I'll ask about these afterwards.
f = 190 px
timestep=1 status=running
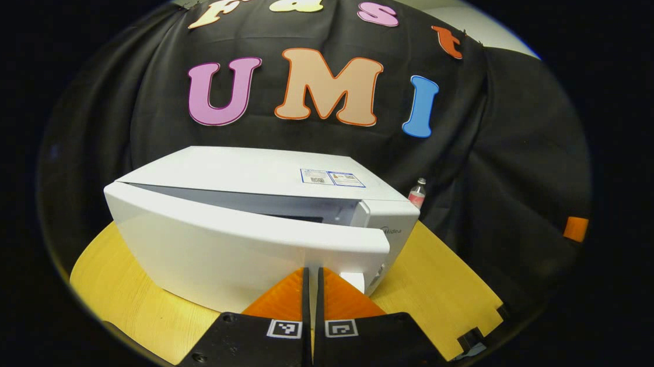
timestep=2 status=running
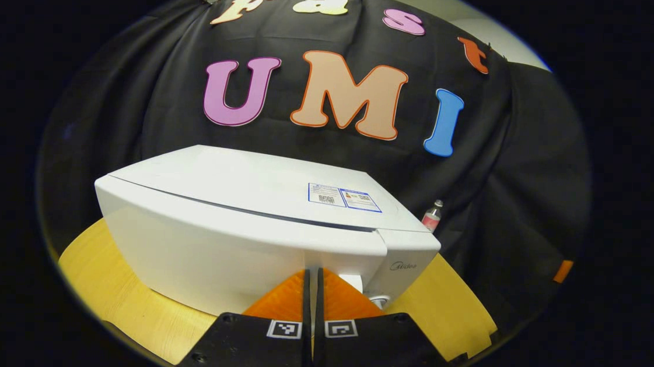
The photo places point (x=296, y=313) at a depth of seventy-six millimetres.
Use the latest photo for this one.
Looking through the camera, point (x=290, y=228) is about one hundred thirty-one millimetres away.
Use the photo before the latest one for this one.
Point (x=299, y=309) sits seventy-nine millimetres from the camera.
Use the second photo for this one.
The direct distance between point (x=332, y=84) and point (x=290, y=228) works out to five hundred forty-two millimetres.
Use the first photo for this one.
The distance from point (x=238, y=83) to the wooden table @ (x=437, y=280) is eight hundred eighty-nine millimetres.
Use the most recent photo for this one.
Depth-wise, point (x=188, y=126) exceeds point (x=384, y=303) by three hundred fifty-seven millimetres.
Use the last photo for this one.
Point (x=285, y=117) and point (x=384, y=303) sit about five hundred eighty-eight millimetres from each other.
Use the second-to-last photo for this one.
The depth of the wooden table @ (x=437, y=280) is three hundred forty-one millimetres.
